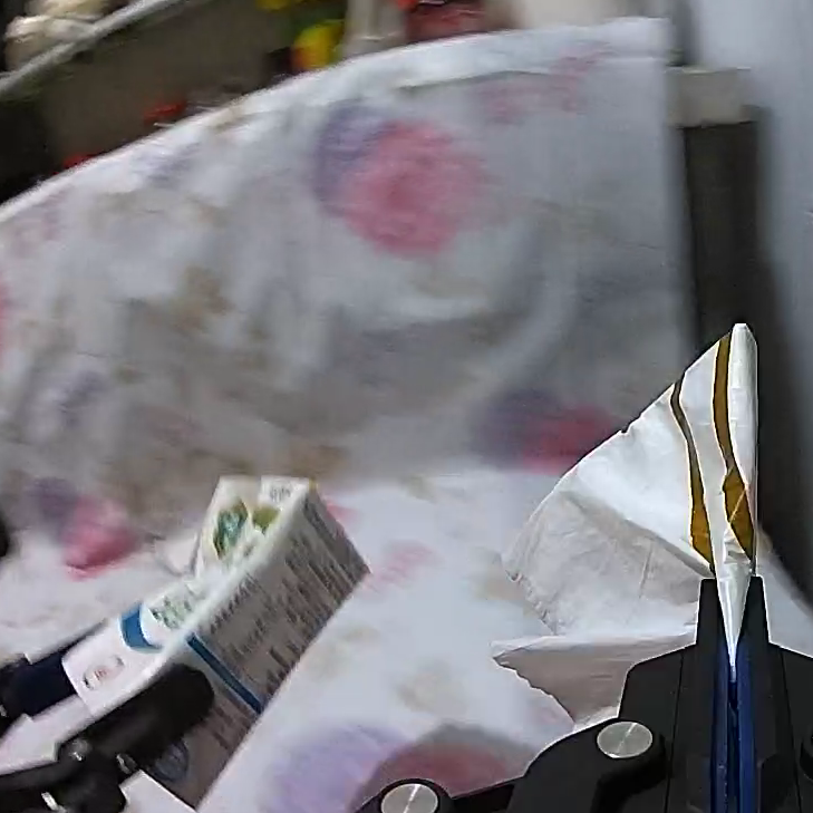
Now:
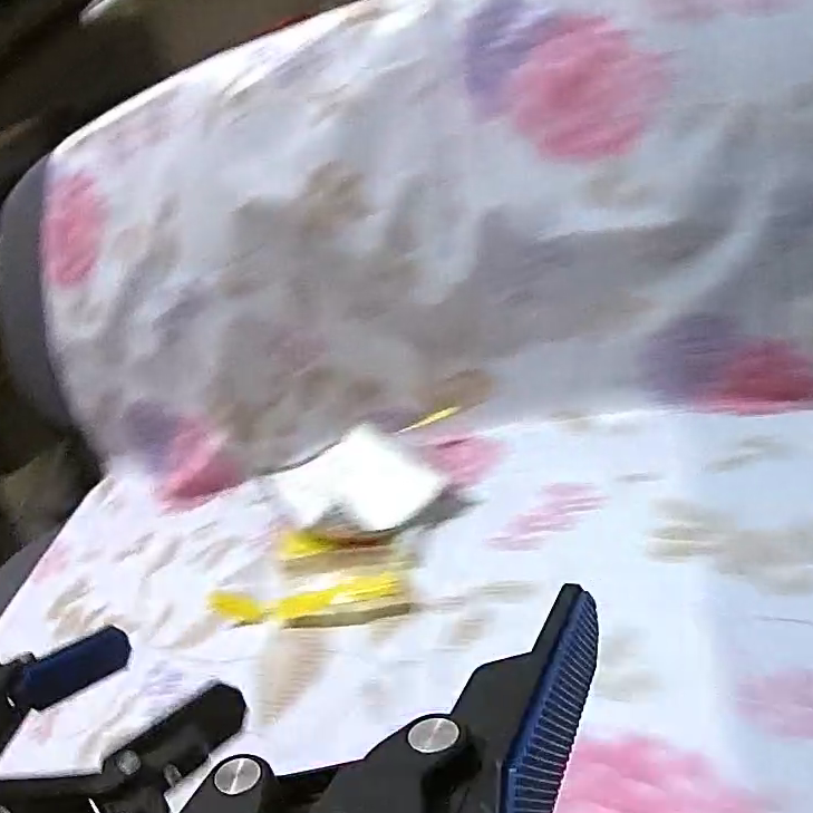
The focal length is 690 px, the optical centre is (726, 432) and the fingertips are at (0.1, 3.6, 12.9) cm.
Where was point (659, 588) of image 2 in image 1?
[486, 630]
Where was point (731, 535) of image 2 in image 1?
[547, 584]
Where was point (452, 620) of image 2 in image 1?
[314, 662]
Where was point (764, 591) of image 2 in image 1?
[570, 629]
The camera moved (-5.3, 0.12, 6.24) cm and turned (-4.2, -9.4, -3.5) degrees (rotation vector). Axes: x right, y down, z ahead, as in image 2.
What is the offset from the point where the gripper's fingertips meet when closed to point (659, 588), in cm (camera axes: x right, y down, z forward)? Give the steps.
In image 1: (486, 630)
Lens distortion: too large to triangulate
Depth: about 32.7 cm
Right of the camera: about -3.2 cm
Down from the camera: about 7.6 cm
From the fingertips = (right, down, depth) - fingertips = (-3.2, 7.6, 32.7) - (0.1, 3.6, 12.9) = (-3.3, 4.0, 19.8) cm
Between the fingers? no
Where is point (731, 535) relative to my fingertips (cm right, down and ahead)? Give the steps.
In image 1: (547, 584)
Lens distortion: too large to triangulate
Depth: about 35.6 cm
Right of the camera = (x - centre x) * depth / focal length = (731 - 726) * 35.6 / 690 = 0.3 cm
Down from the camera = (y - centre y) * depth / focal length = (535 - 432) * 35.6 / 690 = 5.3 cm
From the fingertips = (right, down, depth) - fingertips = (0.3, 5.3, 35.6) - (0.1, 3.6, 12.9) = (0.2, 1.7, 22.7) cm
Between the fingers? no
